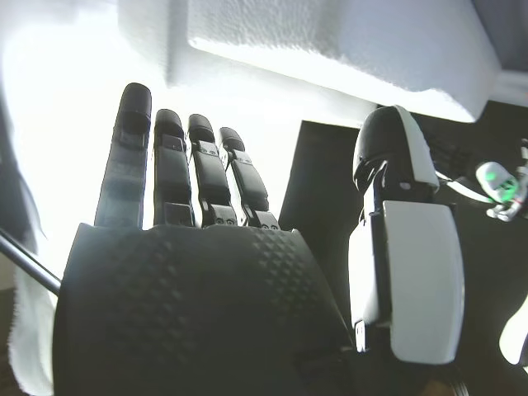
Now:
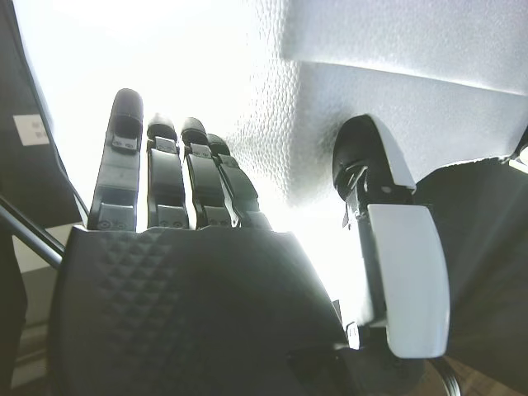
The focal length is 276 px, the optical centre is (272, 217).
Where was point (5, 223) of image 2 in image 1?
out of view
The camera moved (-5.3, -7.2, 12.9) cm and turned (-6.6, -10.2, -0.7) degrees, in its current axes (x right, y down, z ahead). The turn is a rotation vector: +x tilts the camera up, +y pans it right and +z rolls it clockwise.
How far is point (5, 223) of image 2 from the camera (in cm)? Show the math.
Same point in image 1: out of view, so can't triangulate
Estimated depth ≈ 36.6 cm
